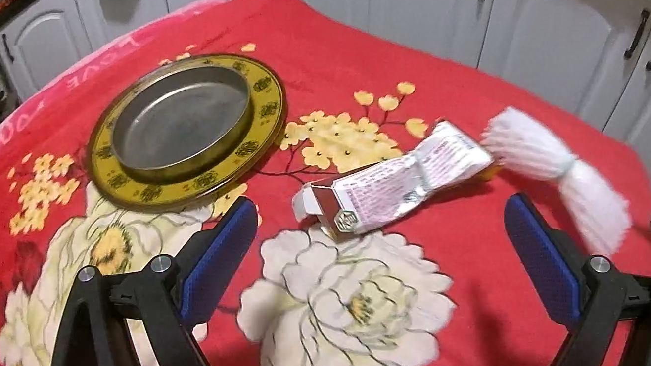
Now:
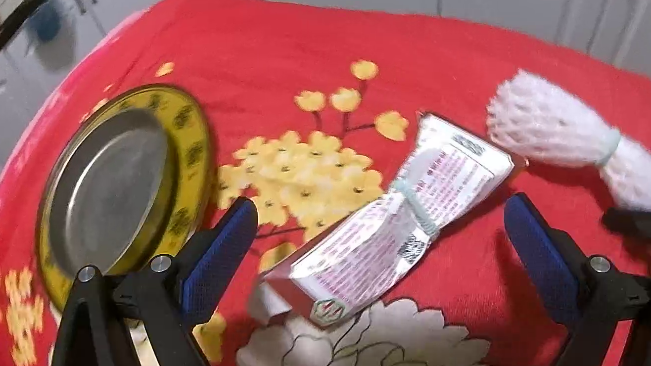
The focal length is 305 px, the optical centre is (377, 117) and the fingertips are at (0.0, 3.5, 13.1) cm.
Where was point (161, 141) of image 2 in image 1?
[240, 95]
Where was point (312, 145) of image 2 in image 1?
[358, 125]
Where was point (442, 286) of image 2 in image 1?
[426, 231]
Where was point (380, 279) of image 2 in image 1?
[386, 211]
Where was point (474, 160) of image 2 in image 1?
[465, 151]
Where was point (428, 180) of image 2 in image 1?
[433, 157]
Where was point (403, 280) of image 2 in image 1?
[400, 220]
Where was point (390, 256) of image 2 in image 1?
[397, 197]
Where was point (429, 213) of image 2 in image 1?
[429, 178]
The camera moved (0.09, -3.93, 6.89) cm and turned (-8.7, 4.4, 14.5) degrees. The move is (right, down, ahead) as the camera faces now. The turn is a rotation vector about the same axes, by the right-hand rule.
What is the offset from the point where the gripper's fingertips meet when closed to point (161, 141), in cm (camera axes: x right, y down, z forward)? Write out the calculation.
Match in image 1: (240, 95)
Lens distortion: too large to triangulate
Estimated depth ≈ 16.0 cm
Right of the camera ≈ -13.9 cm
Down from the camera ≈ 1.5 cm
From the fingertips = (right, down, depth) - fingertips = (-13.9, 1.5, 16.0) - (0.0, 3.5, 13.1) = (-13.9, -2.0, 2.9) cm
Between the fingers? no
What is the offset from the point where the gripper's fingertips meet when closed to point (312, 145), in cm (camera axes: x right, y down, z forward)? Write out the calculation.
Match in image 1: (358, 125)
Lens distortion: small
Without the rotation = (358, 125) rotated by (8.7, -4.4, -14.5) degrees = (331, 86)
Shift in y = 86 - 145 = -59 px
Pixels from centre = 86 - 117 = -31 px
Depth = (focal length · move down - pixels from centre · move ahead) / shift = (305 · (-3.93) - (-31) · 6.89) / (-59) = (-1198.65 - (-213.59)) / (-59) = -985.06 / (-59) = 16.7 cm
Right of the camera = (x - centre x) · depth / focal length = (312 - 377) · 16.7 / 305 = -3.6 cm
Down from the camera = (y - centre y) · depth / focal length = (145 - 117) · 16.7 / 305 = 1.5 cm
From the fingertips = (right, down, depth) - fingertips = (-3.6, 1.5, 16.7) - (0.0, 3.5, 13.1) = (-3.6, -2.0, 3.6) cm
Between the fingers? no
